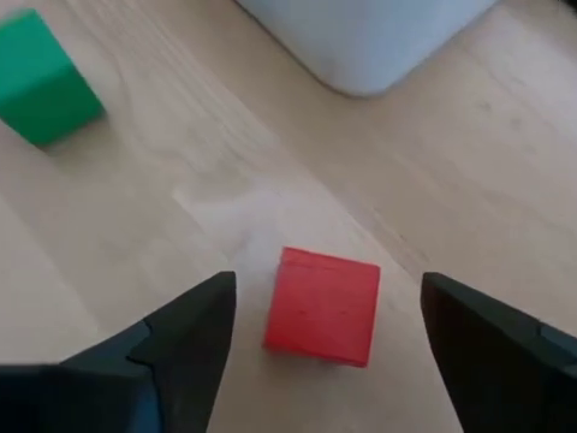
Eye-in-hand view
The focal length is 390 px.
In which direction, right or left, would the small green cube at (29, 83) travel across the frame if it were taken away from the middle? left
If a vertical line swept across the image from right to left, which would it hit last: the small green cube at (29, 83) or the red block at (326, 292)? the small green cube
